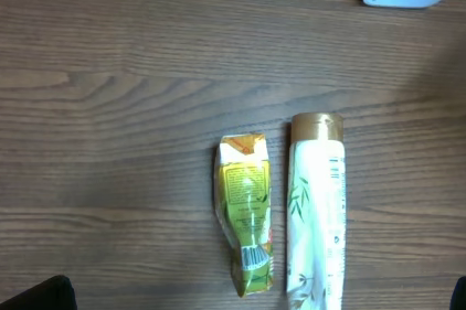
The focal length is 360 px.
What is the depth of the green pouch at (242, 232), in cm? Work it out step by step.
True span ≈ 12.9 cm
Edges: (241, 135), (244, 296)
Span in the image = √((244 - 241)² + (296 - 135)²) = 161 px
Depth = focal length × true span / span in the image = 360 × 12.9 / 161 = 28.8 cm
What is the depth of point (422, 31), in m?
0.39
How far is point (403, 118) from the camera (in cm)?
37.9
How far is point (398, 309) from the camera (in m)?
0.37
